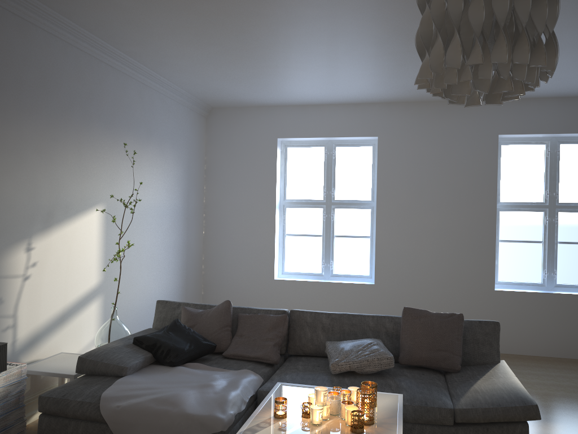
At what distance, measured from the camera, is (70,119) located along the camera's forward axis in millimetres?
3743

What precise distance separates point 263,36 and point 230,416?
106 inches

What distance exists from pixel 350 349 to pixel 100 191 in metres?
2.41

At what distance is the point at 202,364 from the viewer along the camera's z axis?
3.21 metres

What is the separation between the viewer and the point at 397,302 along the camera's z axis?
18.9 feet

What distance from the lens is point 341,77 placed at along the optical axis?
480 centimetres

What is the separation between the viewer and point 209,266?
627 centimetres

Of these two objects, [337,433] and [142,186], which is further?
[142,186]

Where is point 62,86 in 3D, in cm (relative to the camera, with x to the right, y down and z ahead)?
(-165, -101, 365)

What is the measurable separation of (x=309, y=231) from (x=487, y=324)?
3.09m

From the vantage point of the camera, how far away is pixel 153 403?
2592 millimetres

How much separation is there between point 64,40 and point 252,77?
178cm

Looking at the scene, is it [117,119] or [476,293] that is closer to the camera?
[117,119]

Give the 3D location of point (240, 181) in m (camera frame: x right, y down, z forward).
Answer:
(-0.60, -0.54, 6.17)

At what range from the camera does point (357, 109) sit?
19.2 feet

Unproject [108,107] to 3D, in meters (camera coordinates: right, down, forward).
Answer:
(-1.52, -0.99, 4.21)

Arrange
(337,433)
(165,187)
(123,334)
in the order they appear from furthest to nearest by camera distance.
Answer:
(165,187) > (123,334) > (337,433)

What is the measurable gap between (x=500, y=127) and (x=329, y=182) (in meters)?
2.01

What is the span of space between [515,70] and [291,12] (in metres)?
2.41

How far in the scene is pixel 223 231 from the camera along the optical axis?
6227mm

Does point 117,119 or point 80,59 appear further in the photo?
point 117,119

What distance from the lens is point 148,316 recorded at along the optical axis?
4963mm

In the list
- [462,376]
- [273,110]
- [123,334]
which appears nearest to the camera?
[462,376]
